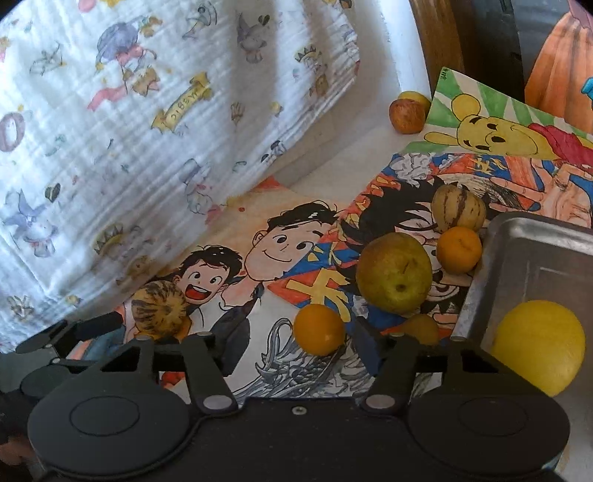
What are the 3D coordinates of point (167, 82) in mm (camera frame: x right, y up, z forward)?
(-120, 158, 195)

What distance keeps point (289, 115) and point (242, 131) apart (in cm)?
6.6

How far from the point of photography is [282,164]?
352mm

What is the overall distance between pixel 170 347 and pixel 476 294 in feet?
0.60

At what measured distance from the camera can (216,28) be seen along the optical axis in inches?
7.71

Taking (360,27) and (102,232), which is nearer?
(102,232)

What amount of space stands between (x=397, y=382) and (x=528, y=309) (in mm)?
101

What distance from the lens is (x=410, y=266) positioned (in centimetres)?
15.3

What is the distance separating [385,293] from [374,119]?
15.32 inches

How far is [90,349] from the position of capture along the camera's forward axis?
237mm

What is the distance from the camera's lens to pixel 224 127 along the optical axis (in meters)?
0.25

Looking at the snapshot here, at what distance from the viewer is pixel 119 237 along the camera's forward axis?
22.0 cm

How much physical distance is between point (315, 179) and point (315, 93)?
0.12 m

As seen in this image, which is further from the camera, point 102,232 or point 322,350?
point 102,232

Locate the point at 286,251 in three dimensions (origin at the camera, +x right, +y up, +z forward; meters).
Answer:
(-0.013, 0.005, 0.276)

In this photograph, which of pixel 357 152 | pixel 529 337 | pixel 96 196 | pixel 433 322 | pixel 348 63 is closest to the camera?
pixel 529 337

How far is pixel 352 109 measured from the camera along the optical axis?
399mm

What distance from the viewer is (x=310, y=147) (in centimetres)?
37.5

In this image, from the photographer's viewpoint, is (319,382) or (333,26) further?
(333,26)

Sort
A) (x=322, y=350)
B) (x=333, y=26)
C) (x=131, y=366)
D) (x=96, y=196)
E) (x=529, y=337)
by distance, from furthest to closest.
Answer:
(x=333, y=26) → (x=96, y=196) → (x=322, y=350) → (x=529, y=337) → (x=131, y=366)

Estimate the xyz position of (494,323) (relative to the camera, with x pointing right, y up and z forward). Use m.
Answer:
(0.131, -0.045, 0.148)

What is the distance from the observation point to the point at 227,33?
20.7cm

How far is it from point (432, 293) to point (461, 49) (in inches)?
17.78
